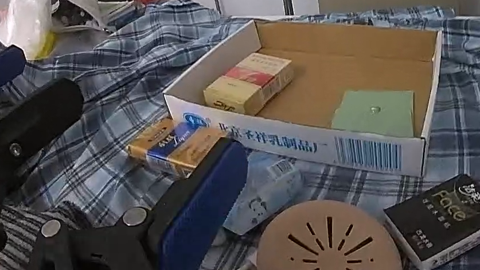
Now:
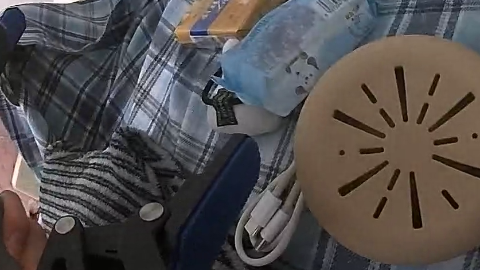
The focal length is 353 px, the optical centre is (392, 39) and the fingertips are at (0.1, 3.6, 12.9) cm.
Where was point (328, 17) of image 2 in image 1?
[277, 179]
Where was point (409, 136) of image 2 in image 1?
[333, 256]
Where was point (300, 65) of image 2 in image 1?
[256, 205]
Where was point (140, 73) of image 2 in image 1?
[76, 162]
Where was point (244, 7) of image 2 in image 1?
[201, 151]
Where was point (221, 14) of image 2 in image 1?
[178, 149]
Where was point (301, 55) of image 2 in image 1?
[257, 199]
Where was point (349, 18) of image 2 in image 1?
[288, 183]
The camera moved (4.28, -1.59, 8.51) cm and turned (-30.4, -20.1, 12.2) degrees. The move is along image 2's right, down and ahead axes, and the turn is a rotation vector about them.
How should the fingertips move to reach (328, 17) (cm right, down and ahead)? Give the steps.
Match in image 1: (277, 179)
Lens distortion: too large to triangulate
Depth by eye ≈ 15.7 cm
Right of the camera = (x - centre x) * depth / focal length = (328 - 392) * 15.7 / 353 = -2.8 cm
Down from the camera = (y - centre y) * depth / focal length = (17 - 39) * 15.7 / 353 = -1.0 cm
From the fingertips = (right, down, depth) - fingertips = (-2.8, -1.0, 15.7) - (0.1, 3.6, 12.9) = (-2.9, -4.6, 2.8) cm
If I closed now, would that point be between the fingertips? no
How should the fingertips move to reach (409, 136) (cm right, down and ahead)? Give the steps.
Match in image 1: (333, 256)
Lens distortion: too large to triangulate
Depth by eye ≈ 11.0 cm
Right of the camera = (x - centre x) * depth / focal length = (409 - 392) * 11.0 / 353 = 0.5 cm
Down from the camera = (y - centre y) * depth / focal length = (136 - 39) * 11.0 / 353 = 3.0 cm
From the fingertips = (right, down, depth) - fingertips = (0.5, 3.0, 11.0) - (0.1, 3.6, 12.9) = (0.4, -0.6, -1.9) cm
If I closed now, would that point be between the fingertips? maybe
